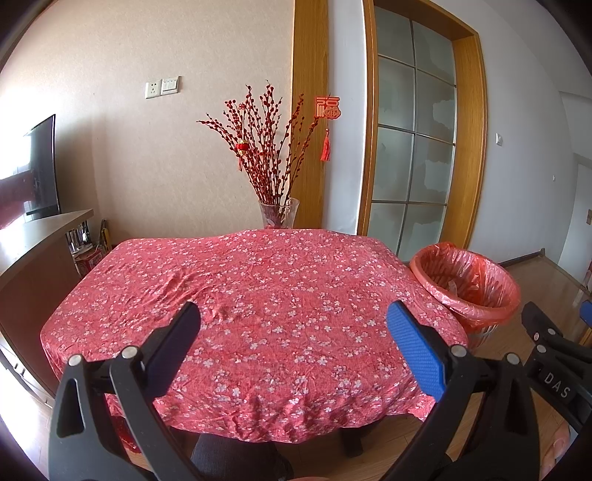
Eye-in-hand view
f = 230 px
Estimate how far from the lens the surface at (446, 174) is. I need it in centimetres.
~144.8 cm
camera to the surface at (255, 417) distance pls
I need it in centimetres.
~18.5 cm
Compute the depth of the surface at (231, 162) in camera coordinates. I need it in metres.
~0.939 m
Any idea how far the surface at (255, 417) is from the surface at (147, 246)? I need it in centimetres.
~46.5 cm
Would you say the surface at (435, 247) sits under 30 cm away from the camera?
no
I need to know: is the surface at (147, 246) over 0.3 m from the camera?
yes
